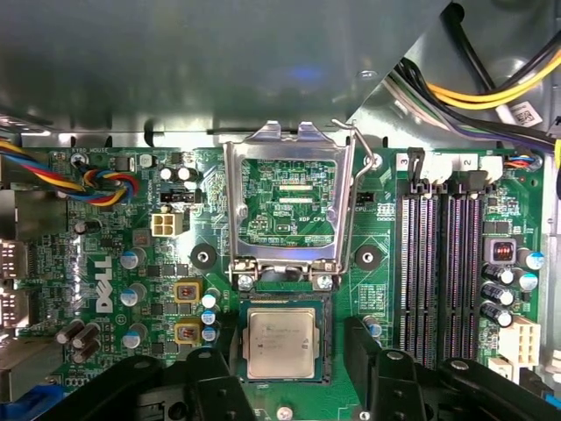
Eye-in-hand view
> How much distance separates the camera from the cpu seen at (x=280, y=345)?
15.3cm
> How much distance separates the camera from the motherboard seen at (x=131, y=218)?
15.8cm
> How much distance separates the camera from the metal load plate seen at (x=287, y=202)?
15.7cm
> How much distance separates the camera from the spot at (x=227, y=296)?
16.0cm
> How much distance separates the camera from the spot at (x=56, y=151)?
15.7cm
> How much distance separates the camera from the spot at (x=175, y=314)?
15.9cm
> how far away is the spot at (x=522, y=397) from the camera in this shot
8.5cm
> Can you tell me which is farther away, the spot at (x=346, y=166) or the spot at (x=346, y=392)?
The spot at (x=346, y=392)
